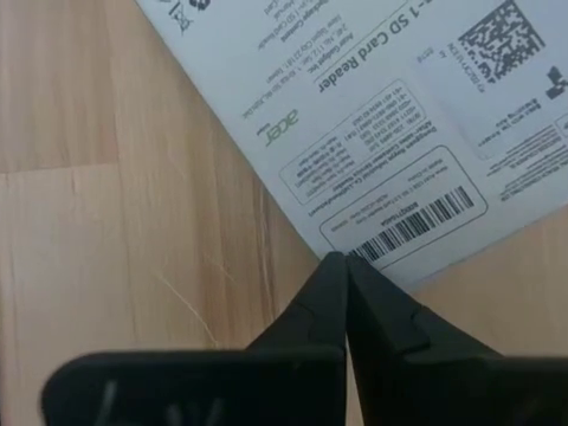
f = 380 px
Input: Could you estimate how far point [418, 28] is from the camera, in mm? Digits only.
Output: 71
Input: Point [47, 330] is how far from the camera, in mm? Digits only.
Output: 108
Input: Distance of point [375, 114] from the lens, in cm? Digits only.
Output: 7.7
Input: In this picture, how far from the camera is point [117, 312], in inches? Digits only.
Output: 4.2
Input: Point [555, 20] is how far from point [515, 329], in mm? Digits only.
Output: 73
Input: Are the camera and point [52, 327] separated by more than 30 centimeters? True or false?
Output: False
